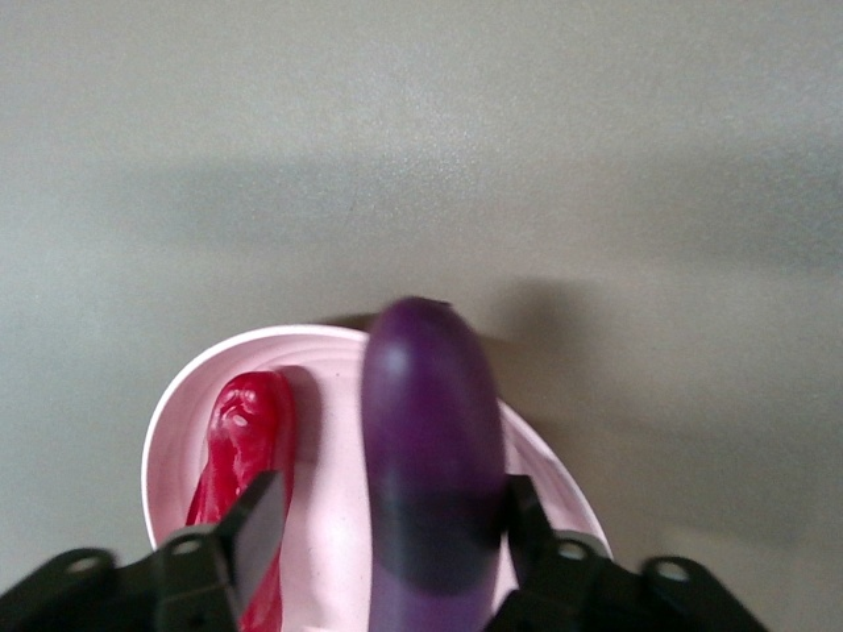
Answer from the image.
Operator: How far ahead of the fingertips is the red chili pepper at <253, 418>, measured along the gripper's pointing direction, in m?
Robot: 0.019m
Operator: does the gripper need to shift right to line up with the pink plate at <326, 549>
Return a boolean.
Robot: False
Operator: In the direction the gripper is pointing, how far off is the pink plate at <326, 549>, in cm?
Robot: 5.2cm
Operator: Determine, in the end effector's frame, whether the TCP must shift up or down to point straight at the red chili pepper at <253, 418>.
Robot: Up
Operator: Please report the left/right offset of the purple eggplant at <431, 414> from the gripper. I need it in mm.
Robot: Right by 12mm
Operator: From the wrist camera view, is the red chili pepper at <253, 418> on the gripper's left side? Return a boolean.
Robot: True
